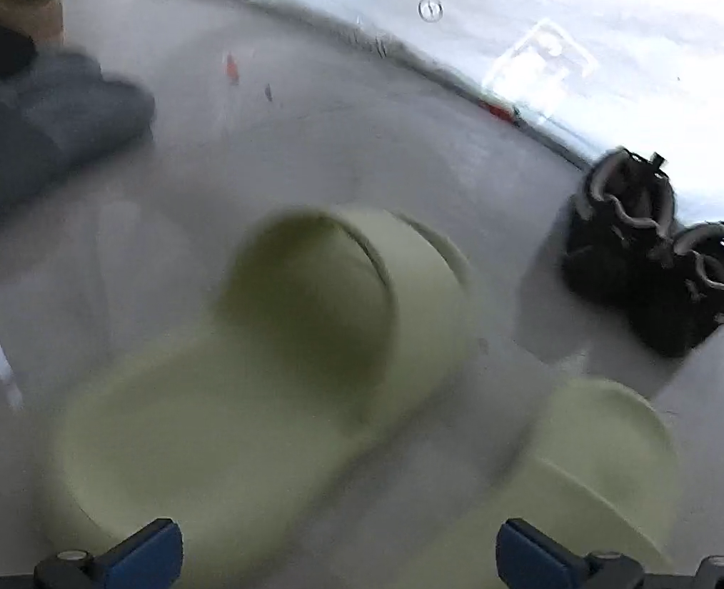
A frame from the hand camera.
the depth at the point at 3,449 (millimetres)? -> The point at 3,449 sits about 184 millimetres away.
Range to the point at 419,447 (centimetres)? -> Around 24.4 centimetres.
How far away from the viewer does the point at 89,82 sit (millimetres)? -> It's 375 millimetres away.
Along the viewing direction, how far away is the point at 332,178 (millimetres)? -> 397 millimetres from the camera.
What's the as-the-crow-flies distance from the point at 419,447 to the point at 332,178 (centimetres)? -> Estimated: 22.7 centimetres.
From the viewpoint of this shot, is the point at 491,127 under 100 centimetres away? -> Yes
